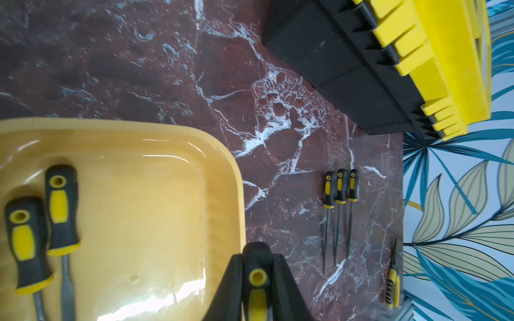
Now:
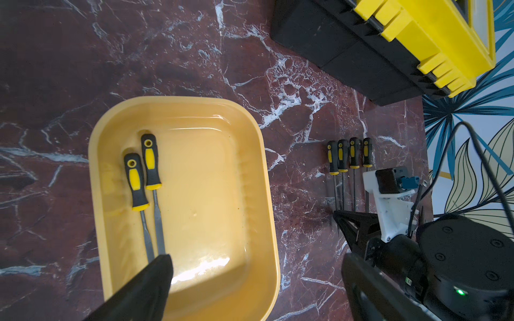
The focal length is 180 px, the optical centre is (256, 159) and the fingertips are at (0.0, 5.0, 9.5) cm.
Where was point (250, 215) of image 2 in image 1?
[215, 274]
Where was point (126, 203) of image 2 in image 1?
[6, 280]
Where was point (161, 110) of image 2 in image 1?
[90, 134]
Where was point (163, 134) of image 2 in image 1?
[91, 163]
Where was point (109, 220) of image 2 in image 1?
out of view
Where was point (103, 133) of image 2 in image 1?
out of view
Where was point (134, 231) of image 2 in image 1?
out of view
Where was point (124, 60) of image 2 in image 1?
[28, 39]
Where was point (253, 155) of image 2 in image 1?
[226, 199]
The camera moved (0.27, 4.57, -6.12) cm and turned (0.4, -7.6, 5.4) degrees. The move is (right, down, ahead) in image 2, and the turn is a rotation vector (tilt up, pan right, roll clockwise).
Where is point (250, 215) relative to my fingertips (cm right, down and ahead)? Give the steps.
In image 1: (215, 274)
Lens distortion: small
Without the rotation = (215, 274) rotated by (-0.4, 7.6, -5.4) degrees = (250, 276)
Parallax in y = 276 - 215 = 61 px
Pixels from centre = 276 - 159 = 117 px
Depth = (focal length * move down - pixels from centre * move ahead) / parallax = (180 * 4.57 - 117 * (-6.12)) / 61 = (822.6 - (-716.04)) / 61 = 1538.64 / 61 = 25.2 cm
Right of the camera ~ -0.9 cm
Down from the camera ~ 7.3 cm
Offset = (right, down, depth) - fingertips = (-0.9, 7.3, 25.2) - (0.0, 5.0, 9.5) = (-0.9, 2.3, 15.7) cm
Is that point where the fingertips would close? no
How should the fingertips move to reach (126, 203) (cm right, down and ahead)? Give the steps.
In image 1: (6, 280)
Lens distortion: small
Without the rotation = (6, 280) rotated by (-0.4, 7.6, -5.4) degrees = (74, 283)
Parallax in y = 283 - 203 = 80 px
Pixels from centre = 283 - 159 = 124 px
Depth = (focal length * move down - pixels from centre * move ahead) / parallax = (180 * 4.57 - 124 * (-6.12)) / 80 = (822.6 - (-758.88)) / 80 = 1581.48 / 80 = 19.8 cm
Right of the camera ~ -14.3 cm
Down from the camera ~ 4.5 cm
Offset = (right, down, depth) - fingertips = (-14.3, 4.5, 19.8) - (0.0, 5.0, 9.5) = (-14.3, -0.5, 10.3) cm
Is that point where the fingertips would close? no
